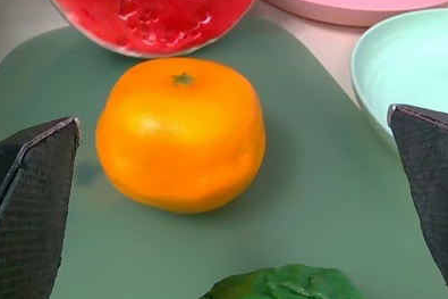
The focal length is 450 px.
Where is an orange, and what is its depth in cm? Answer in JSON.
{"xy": [179, 133], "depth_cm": 16.7}
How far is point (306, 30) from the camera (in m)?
0.337
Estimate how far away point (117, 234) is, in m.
0.196
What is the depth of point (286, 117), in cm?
25.4
